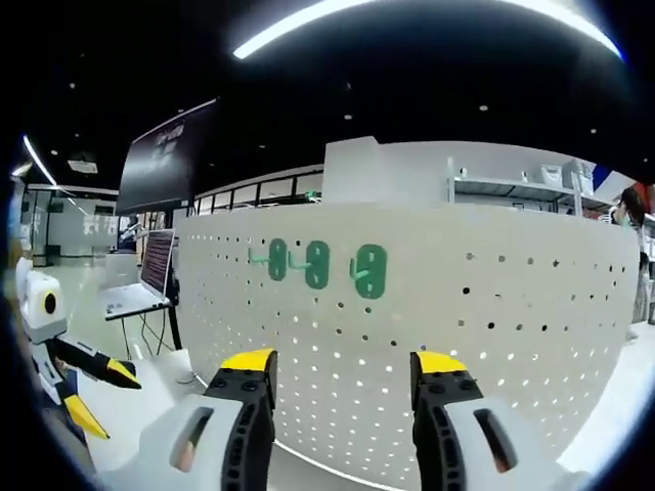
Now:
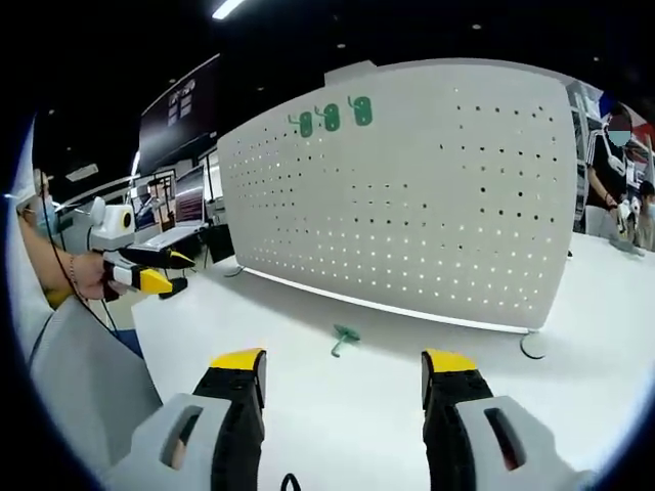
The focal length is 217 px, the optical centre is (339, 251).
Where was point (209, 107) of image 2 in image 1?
[188, 166]
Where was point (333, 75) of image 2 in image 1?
[335, 147]
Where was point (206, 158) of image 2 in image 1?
[197, 201]
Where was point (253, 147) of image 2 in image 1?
[212, 255]
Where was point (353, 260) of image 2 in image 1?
[323, 439]
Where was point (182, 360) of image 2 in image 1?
out of view
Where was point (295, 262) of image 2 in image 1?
hidden
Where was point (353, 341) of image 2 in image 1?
out of view
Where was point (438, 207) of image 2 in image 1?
hidden
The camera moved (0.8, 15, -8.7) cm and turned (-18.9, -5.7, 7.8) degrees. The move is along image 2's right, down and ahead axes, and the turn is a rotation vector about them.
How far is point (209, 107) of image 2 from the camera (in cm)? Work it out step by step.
Match in image 1: (188, 166)
Lens distortion: too large to triangulate
Estimated depth ~ 50.7 cm
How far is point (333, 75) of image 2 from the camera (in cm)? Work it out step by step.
Match in image 1: (335, 147)
Lens distortion: too large to triangulate
Estimated depth ~ 234.7 cm
